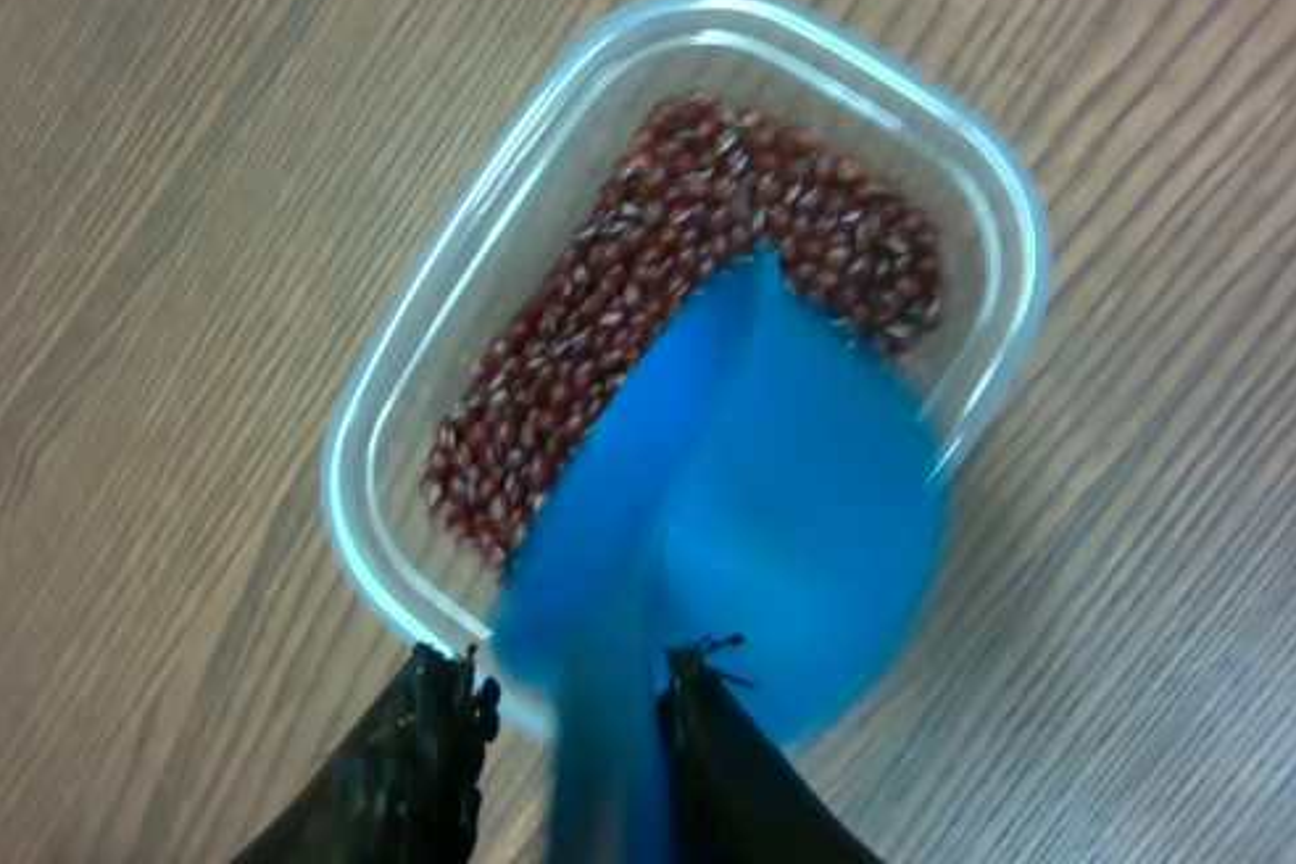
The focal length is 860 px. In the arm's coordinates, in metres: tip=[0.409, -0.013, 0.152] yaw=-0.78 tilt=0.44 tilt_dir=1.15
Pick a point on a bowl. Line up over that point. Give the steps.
Bowl: pixel (728, 43)
Spot straight below the gripper: (666, 494)
Gap right in the image ≈ 0.017 m
Gap up in the image ≈ 0.108 m
Image right, in the arm's axes = (cos(yaw), sin(yaw)) = (cos(-0.78), sin(-0.78)) = (0.711, -0.703)
Image up, in the arm's axes = (-sin(yaw), cos(yaw)) = (0.703, 0.711)
Move = gap right * image right + gap up * image up = 0.017 * (0.711, -0.703) + 0.108 * (0.703, 0.711) = (0.088, 0.065) m
New position = tip + move = (0.409, -0.013) + (0.088, 0.065) = (0.497, 0.052) m
Distance to move = sqrt(0.088^2 + 0.065^2) = 0.109 m
Lined up already (within 0.02 m)? 0.109 >= 0.02, so no
